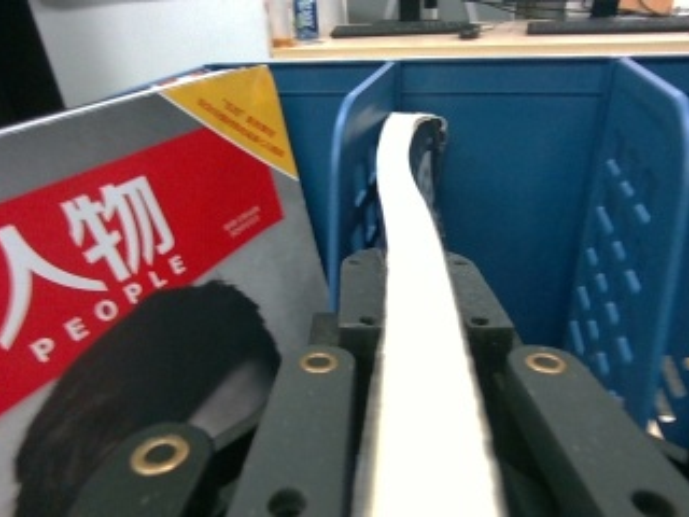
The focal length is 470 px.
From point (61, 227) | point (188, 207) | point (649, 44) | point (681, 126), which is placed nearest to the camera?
point (681, 126)

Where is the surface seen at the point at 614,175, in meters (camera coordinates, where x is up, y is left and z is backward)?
(0.028, -0.092, -0.155)

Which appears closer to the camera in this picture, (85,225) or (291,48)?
(85,225)

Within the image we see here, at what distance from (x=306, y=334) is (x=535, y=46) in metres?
1.169

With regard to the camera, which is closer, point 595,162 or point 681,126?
point 681,126

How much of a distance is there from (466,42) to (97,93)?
3.773ft

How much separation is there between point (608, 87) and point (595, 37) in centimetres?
124.8

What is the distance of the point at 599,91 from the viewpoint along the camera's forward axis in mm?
169

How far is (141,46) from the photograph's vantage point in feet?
4.583

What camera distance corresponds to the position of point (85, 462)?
0.140 meters

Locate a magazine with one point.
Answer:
(414, 324)

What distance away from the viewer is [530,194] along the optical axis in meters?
0.193

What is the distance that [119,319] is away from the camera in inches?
5.87

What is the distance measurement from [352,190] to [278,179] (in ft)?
0.278

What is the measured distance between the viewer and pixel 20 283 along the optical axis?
12.8cm

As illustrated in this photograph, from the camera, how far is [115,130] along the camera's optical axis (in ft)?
0.487

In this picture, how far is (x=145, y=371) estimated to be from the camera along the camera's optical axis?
155mm

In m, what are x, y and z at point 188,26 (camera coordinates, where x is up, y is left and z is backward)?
(0.655, 0.440, -1.330)
